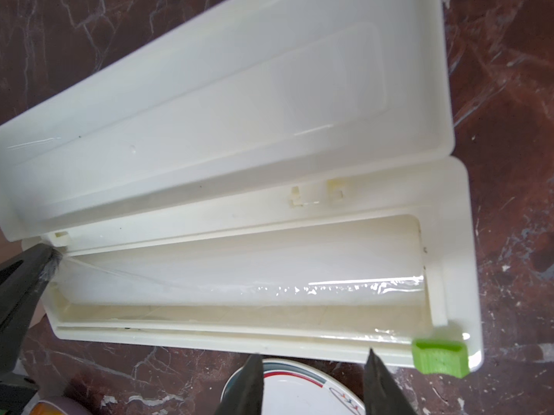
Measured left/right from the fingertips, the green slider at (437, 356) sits 54 millimeters to the right.
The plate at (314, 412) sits 201 millimeters from the gripper's fingertips.
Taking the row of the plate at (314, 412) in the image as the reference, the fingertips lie above it.
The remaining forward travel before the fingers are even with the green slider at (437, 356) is 14 millimeters.
